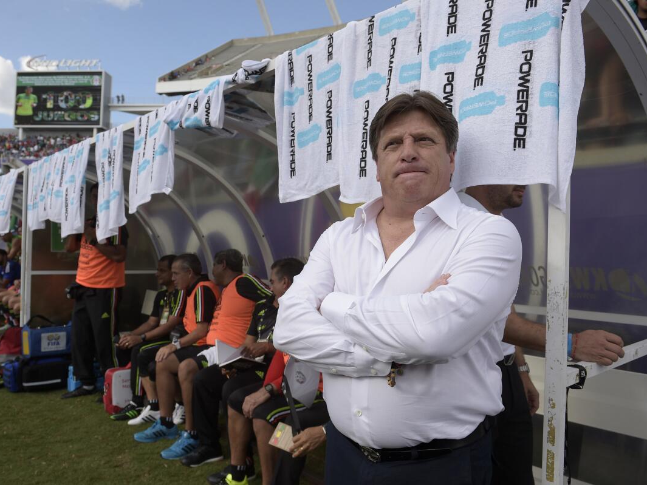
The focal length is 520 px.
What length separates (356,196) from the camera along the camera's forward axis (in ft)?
8.45

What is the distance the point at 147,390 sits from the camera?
500cm

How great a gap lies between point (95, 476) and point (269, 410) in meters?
1.53

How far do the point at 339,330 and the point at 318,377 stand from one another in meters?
1.66

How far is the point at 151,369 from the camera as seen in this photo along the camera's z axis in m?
4.91

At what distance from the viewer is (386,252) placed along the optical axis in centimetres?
180

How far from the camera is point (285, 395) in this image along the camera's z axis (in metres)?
3.08

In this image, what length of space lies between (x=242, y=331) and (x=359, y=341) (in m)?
3.19

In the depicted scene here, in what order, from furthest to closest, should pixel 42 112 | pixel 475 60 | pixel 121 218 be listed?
pixel 42 112 > pixel 121 218 > pixel 475 60

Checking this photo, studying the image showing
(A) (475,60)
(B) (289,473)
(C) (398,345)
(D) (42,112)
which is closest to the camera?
(C) (398,345)

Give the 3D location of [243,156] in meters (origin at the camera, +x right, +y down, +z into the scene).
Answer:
(-0.82, -0.88, 5.28)

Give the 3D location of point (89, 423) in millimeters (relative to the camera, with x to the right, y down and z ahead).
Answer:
(-2274, 1766, 4964)

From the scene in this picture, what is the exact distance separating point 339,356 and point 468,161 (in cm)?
96

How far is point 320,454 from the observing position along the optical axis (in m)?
4.24

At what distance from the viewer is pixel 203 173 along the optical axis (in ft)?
18.4

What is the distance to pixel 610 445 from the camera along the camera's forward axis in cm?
301

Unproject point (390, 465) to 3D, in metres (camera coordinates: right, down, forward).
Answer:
(0.20, 0.68, 1.59)

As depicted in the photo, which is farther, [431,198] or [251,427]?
[251,427]

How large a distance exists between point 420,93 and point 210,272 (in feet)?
17.1

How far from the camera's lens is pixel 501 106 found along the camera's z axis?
1989 millimetres

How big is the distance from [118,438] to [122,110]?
161 ft

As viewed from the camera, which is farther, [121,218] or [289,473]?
[121,218]
